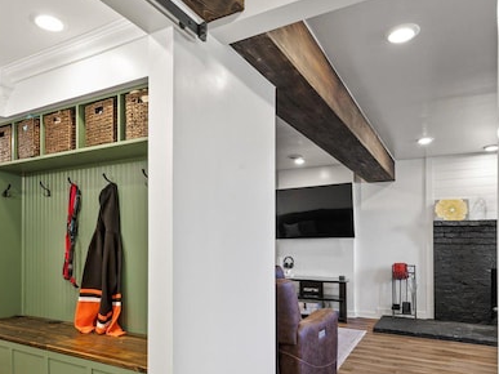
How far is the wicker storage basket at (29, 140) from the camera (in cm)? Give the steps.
Opposite edges: (27, 118), (28, 158)
Physical span ≈ 30.4 cm
Span in the image = √((28 − 27)² + (158 − 118)²) = 40 px
Focal length ≈ 370 px
Distance = focal length × physical span ÷ span in the image = 370 × 30.4 ÷ 40 = 281.2 cm
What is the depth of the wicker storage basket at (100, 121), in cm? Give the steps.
Opposite edges: (100, 100), (100, 145)
Physical span ≈ 29.5 cm
Span in the image = 145 − 100 = 45 px
Distance = focal length × physical span ÷ span in the image = 370 × 29.5 ÷ 45 = 242.6 cm
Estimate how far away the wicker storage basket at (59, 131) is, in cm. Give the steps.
Opposite edges: (59, 110), (59, 152)
Physical span ≈ 30.3 cm
Span in the image = 152 − 110 = 42 px
Distance = focal length × physical span ÷ span in the image = 370 × 30.3 ÷ 42 = 266.9 cm
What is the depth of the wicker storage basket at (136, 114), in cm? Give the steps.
Opposite edges: (136, 89), (136, 139)
Physical span ≈ 30.2 cm
Span in the image = 139 − 89 = 50 px
Distance = focal length × physical span ÷ span in the image = 370 × 30.2 ÷ 50 = 223.5 cm
